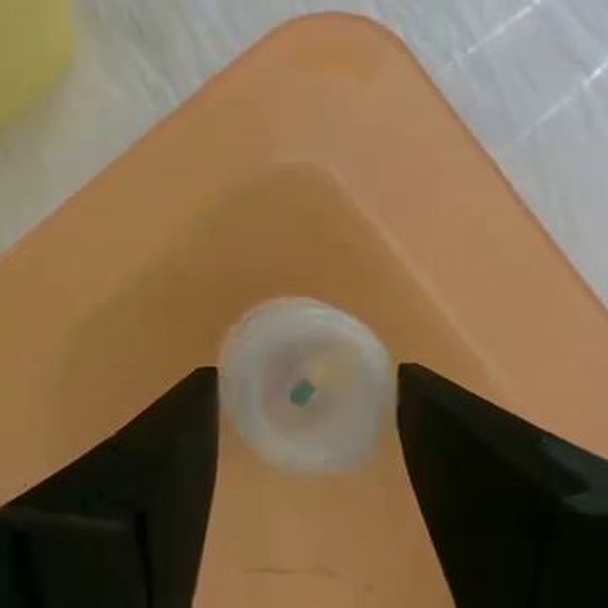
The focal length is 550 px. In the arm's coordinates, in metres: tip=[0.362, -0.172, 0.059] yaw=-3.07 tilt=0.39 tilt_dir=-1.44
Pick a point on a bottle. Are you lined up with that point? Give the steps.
Bottle: pixel (301, 401)
Where the gripper would land: (311, 377)
Gap right in the picture ≈ -0.002 m
Gap up in the picture ≈ -0.006 m
Picture right, in the arm's axes = (cos(yaw), sin(yaw)) = (cos(-3.07), sin(-3.07)) = (-0.997, -0.072)
Picture up, in the arm's axes = (-sin(yaw), cos(yaw)) = (0.072, -0.997)
Move = gap right · picture right + gap up · picture up = -0.002 · (-0.997, -0.072) + (-0.006) · (0.072, -0.997) = (0.002, 0.006) m
Goal = tip + move = (0.362, -0.172) + (0.002, 0.006) = (0.364, -0.166) m
Distance to move = √(0.002² + 0.006²) = 0.006 m
Lined up (within 0.02 m)? 0.006 < 0.02, so yes
